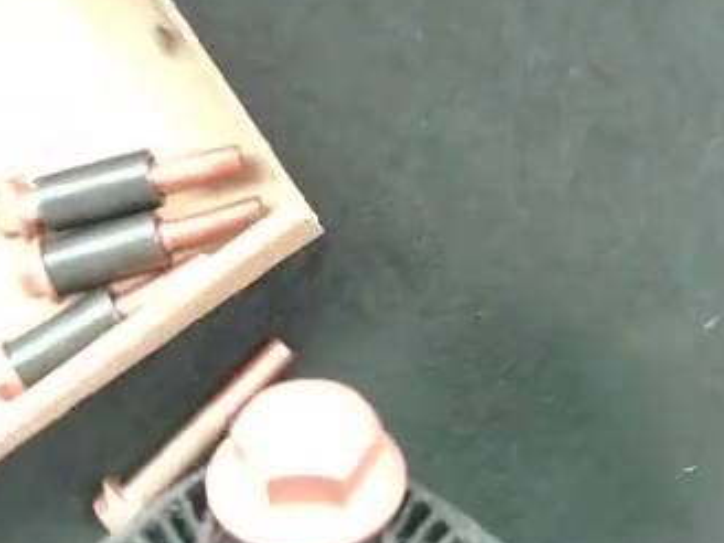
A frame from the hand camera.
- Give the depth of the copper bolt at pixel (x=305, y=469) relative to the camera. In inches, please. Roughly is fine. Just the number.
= 4
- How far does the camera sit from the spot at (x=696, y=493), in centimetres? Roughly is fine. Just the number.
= 29
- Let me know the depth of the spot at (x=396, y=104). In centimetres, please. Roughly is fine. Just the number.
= 32
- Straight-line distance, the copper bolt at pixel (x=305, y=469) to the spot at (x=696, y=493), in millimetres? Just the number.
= 219
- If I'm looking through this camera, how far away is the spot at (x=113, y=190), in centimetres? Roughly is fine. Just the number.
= 31
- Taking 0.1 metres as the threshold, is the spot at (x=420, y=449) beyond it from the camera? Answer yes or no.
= yes
